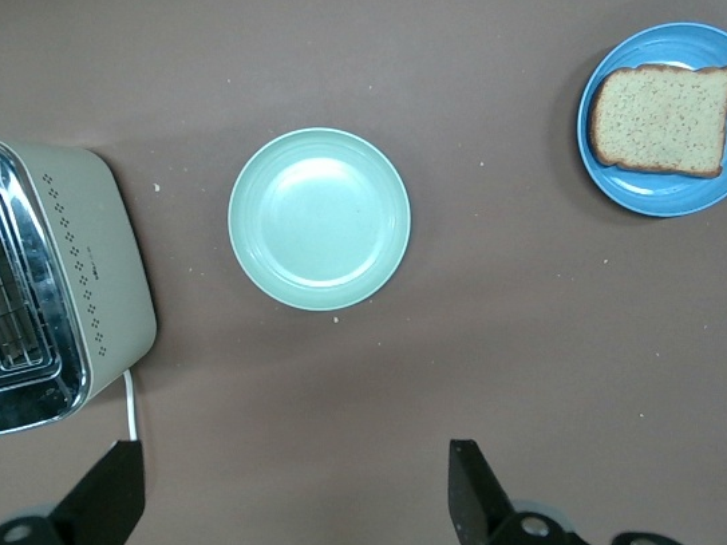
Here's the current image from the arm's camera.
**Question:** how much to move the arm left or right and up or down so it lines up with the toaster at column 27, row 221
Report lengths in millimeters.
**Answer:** left by 235 millimetres / up by 67 millimetres

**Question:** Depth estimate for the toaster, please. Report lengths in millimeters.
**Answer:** ~414 millimetres

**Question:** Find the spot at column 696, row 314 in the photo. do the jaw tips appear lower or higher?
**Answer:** lower

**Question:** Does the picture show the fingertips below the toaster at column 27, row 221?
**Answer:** yes

